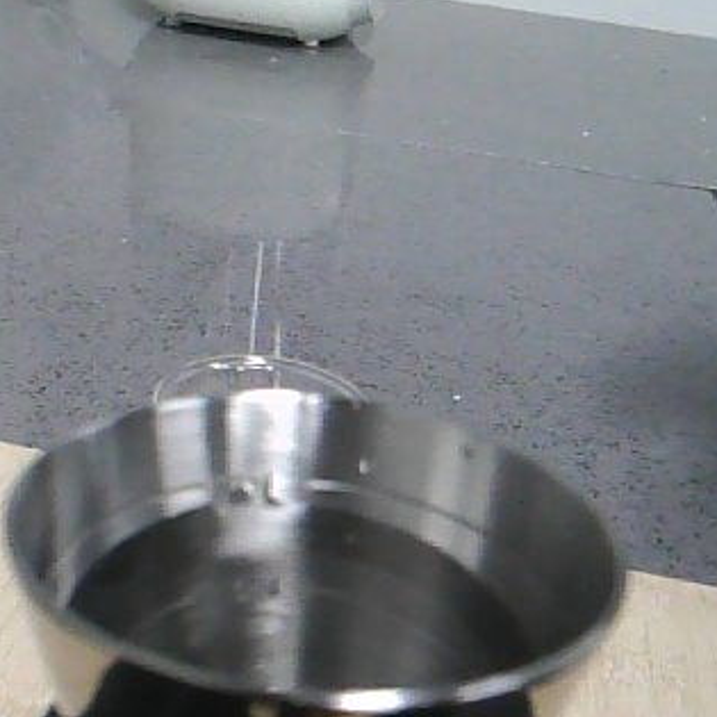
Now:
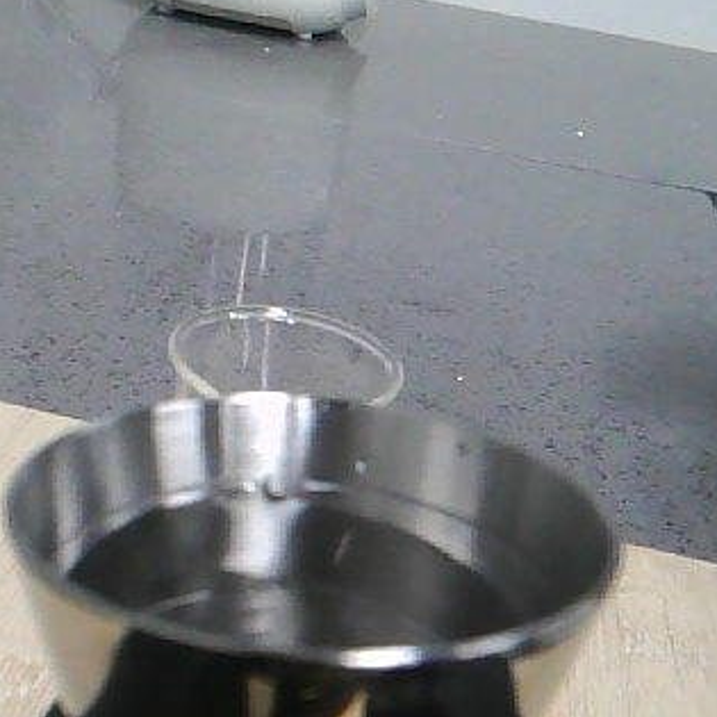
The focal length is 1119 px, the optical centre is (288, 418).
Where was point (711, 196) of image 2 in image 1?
[715, 195]
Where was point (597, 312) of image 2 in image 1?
[596, 323]
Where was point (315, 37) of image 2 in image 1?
[321, 44]
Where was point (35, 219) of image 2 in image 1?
[43, 249]
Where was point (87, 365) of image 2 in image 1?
[92, 398]
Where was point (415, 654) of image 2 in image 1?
moved
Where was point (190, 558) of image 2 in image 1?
moved
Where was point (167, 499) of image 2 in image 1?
moved
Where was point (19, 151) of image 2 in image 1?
[28, 178]
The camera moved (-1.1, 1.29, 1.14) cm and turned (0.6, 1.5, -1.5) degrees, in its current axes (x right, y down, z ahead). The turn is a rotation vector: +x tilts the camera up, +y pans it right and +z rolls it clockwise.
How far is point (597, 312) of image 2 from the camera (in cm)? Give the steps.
In image 1: (596, 323)
Lens distortion: small
Corrected for the turn = (596, 323) rotated by (-0.6, -1.5, 1.5) degrees = (567, 343)
Parallax in y = 343 − 312 = 31 px
Pixels from centre = 343 − 418 = -75 px
Depth = (focal length × move down − pixels from centre × move ahead) ÷ parallax = (1119 × 1.29 − (-75) × 1.14) ÷ 31 = (1443.51 − (-85.5)) ÷ 31 = 1529.01 ÷ 31 = 49.3 cm
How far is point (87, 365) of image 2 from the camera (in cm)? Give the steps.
In image 1: (92, 398)
Lens distortion: small
Corrected for the turn = (92, 398) rotated by (-0.6, -1.5, 1.5) degrees = (62, 404)
Parallax in y = 404 − 365 = 39 px
Pixels from centre = 404 − 418 = -14 px
Depth = (focal length × move down − pixels from centre × move ahead) ÷ parallax = (1119 × 1.29 − (-14) × 1.14) ÷ 39 = (1443.51 − (-15.96)) ÷ 39 = 1459.47 ÷ 39 = 37.4 cm
